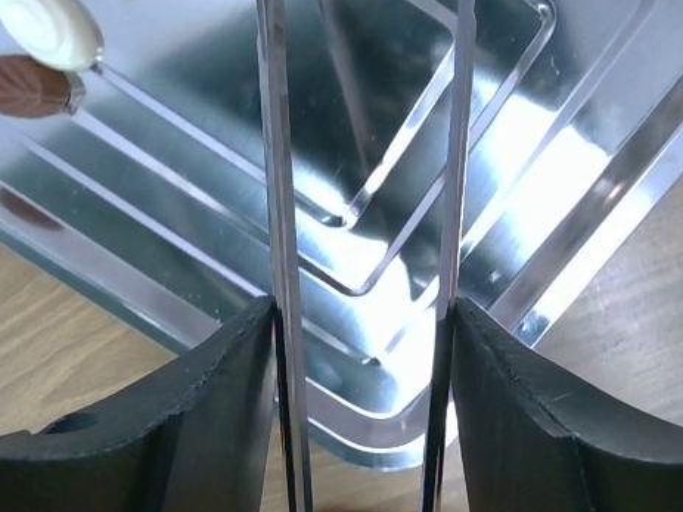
Which is farther from the spot the photo was taken from, the point at (x=471, y=382) or the point at (x=320, y=332)?
the point at (x=320, y=332)
Let me check the distance from the point at (x=80, y=180) to the point at (x=331, y=70). I need it in centimetres.
11.6 centimeters
Which lies at the greater depth: the point at (x=465, y=22) or the point at (x=80, y=180)?
the point at (x=80, y=180)
